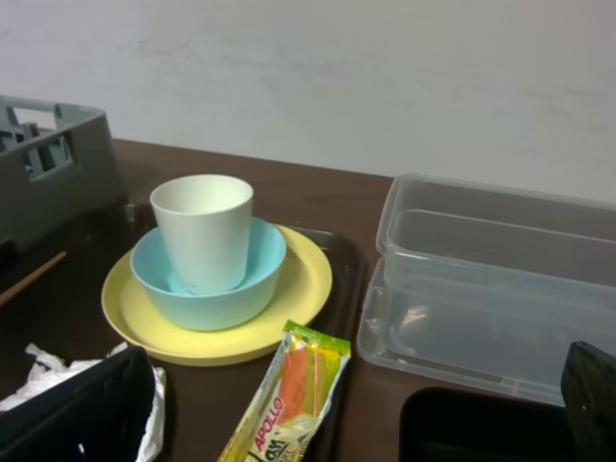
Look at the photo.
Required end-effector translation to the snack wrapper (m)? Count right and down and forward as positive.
(-0.037, 0.133, 0.113)
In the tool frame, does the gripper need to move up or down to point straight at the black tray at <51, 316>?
down
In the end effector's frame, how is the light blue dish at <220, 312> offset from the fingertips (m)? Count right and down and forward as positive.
(-0.094, 0.107, 0.175)
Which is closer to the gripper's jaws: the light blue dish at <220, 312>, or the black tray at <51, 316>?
light blue dish
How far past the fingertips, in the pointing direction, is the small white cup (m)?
0.196
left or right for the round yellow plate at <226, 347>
left
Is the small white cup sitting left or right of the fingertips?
left
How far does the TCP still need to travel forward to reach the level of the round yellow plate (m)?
0.170
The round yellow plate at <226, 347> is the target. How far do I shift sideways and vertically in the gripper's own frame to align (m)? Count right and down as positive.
(-0.091, 0.135)
